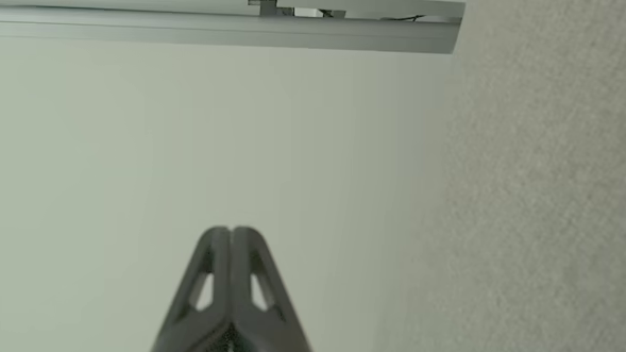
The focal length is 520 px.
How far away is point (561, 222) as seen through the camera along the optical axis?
22.8 centimetres

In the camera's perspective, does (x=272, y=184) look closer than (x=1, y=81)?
No

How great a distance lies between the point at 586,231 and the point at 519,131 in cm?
7.1

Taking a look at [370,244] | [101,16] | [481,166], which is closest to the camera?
[481,166]

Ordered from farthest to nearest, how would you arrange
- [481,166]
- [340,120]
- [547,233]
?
[340,120]
[481,166]
[547,233]

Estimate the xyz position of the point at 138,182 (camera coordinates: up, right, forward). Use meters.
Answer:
(-0.007, -0.259, 0.753)

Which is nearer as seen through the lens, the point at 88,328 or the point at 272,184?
the point at 272,184

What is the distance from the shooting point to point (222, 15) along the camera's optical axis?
649 mm

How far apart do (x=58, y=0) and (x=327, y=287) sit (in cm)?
60.2

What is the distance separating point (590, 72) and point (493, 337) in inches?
5.29

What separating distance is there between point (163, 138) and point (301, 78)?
20.9 centimetres

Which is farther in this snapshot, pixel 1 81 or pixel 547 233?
pixel 1 81

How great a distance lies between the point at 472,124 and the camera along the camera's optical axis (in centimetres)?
33.1

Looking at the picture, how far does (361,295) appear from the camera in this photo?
924 millimetres

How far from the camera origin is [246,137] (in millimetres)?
734

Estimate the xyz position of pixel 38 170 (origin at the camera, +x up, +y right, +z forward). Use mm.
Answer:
(11, -403, 725)

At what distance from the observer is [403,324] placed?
421mm

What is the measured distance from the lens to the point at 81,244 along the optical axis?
31.62 inches

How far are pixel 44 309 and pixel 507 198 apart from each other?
0.860 metres

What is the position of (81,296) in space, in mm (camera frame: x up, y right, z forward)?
(-209, -406, 862)

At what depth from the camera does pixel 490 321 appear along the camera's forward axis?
27.8 cm

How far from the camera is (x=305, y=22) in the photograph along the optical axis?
665 millimetres

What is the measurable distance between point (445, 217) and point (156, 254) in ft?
1.940
